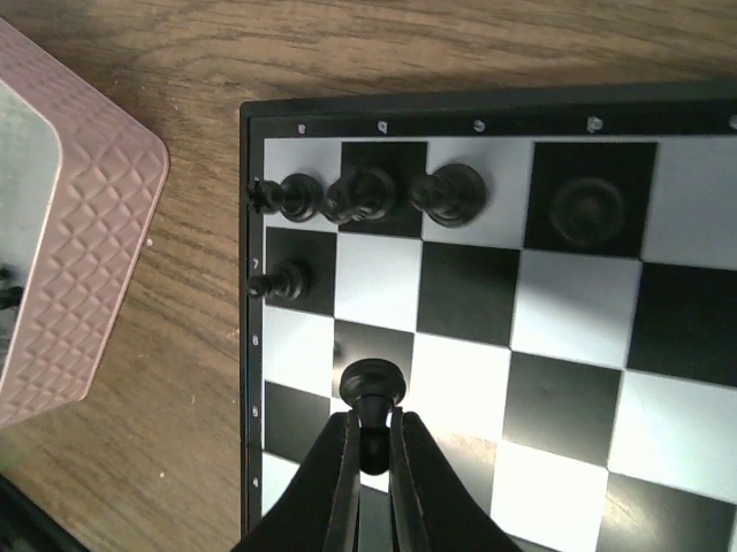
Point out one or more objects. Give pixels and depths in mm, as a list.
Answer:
- lone black pawn (282, 280): 161 mm

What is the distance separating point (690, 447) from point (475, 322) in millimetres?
67

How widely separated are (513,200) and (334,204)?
53mm

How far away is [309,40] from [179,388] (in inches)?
6.96

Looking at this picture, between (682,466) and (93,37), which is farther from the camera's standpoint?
(93,37)

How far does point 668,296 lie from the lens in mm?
120

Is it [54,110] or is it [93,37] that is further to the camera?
[93,37]

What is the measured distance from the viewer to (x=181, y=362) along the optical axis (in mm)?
228

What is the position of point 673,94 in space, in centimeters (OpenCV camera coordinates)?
(7.9, -4.7, 11.4)

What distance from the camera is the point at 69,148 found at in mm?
170

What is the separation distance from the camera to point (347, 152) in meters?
0.155

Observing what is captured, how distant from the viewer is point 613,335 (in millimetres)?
127

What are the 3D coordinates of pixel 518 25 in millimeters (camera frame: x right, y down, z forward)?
(49, -80, 142)

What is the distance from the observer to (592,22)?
0.439ft

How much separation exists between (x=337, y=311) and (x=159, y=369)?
0.126 meters

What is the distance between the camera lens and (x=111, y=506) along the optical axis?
27.1 centimetres

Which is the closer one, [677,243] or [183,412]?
[677,243]

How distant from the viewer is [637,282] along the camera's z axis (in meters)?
0.123
